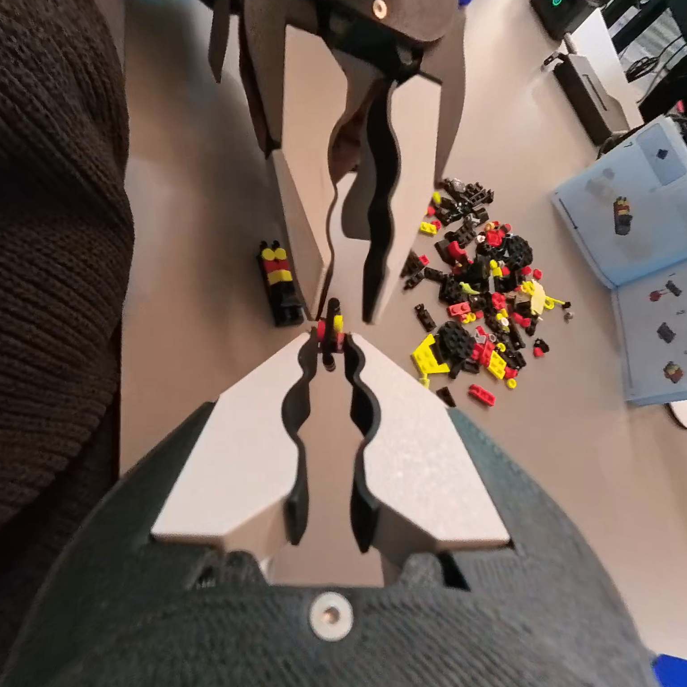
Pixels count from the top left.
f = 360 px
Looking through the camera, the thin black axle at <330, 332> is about 5.8 inches away.
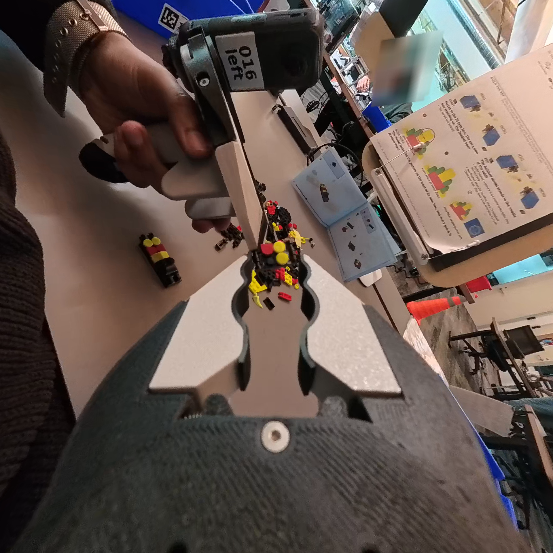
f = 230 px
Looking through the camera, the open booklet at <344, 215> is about 19.7 inches away.
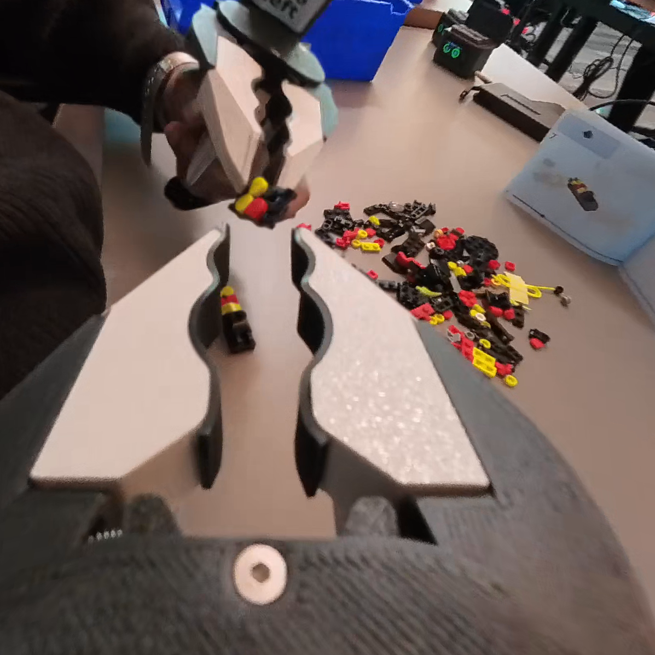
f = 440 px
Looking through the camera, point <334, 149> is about 18.5 inches away.
